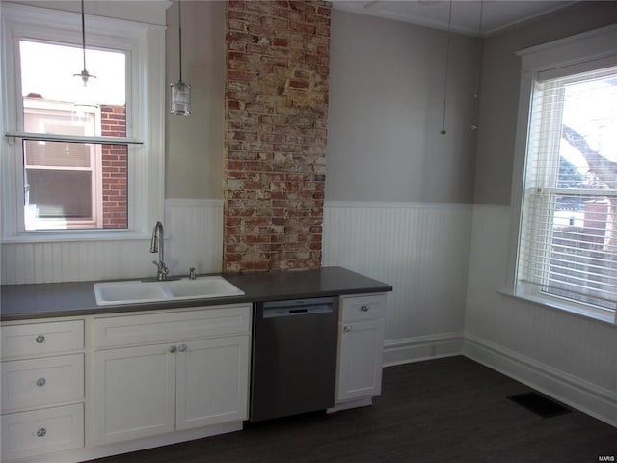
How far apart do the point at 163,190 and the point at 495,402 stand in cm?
272

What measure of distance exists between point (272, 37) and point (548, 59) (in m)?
2.02

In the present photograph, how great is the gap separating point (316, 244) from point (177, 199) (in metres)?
1.04

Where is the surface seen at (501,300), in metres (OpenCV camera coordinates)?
(1.60, 0.57, 3.89)

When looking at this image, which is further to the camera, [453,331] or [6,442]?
[453,331]

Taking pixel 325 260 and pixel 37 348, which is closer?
pixel 37 348

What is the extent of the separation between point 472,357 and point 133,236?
9.90ft

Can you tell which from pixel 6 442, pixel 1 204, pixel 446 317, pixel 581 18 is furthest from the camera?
pixel 446 317

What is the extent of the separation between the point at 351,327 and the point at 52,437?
174 centimetres

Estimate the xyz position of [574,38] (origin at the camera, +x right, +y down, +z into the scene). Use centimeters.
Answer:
(183, -133, 323)

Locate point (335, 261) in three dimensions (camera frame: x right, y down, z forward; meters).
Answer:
(0.22, 0.24, 3.67)

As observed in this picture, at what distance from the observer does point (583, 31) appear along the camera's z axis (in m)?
3.22

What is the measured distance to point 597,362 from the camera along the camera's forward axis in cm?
316

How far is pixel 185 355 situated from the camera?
2568 mm

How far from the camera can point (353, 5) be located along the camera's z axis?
3430 mm

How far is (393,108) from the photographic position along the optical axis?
148 inches

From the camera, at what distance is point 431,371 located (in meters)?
3.82

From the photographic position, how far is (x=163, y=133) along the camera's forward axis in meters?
3.01

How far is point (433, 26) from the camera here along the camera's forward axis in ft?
12.5

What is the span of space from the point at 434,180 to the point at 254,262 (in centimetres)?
175

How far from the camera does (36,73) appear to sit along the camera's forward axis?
9.04ft

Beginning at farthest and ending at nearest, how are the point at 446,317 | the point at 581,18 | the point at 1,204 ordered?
the point at 446,317
the point at 581,18
the point at 1,204

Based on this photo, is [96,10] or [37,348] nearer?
[37,348]
